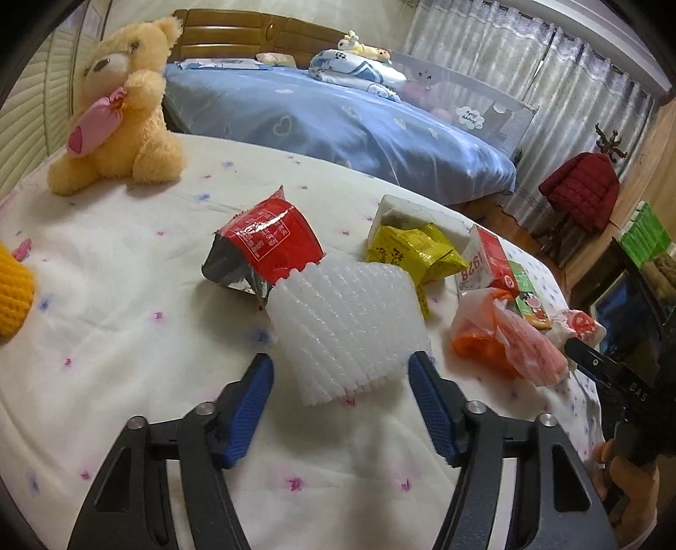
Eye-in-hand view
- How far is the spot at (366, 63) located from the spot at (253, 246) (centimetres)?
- 166.1 cm
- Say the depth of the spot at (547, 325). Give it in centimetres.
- 19.1 cm
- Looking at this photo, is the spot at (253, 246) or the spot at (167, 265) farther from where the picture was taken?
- the spot at (167, 265)
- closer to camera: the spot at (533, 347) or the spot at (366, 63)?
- the spot at (533, 347)
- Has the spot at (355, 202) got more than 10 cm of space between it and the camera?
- yes
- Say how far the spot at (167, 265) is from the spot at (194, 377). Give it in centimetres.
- 8.8 cm
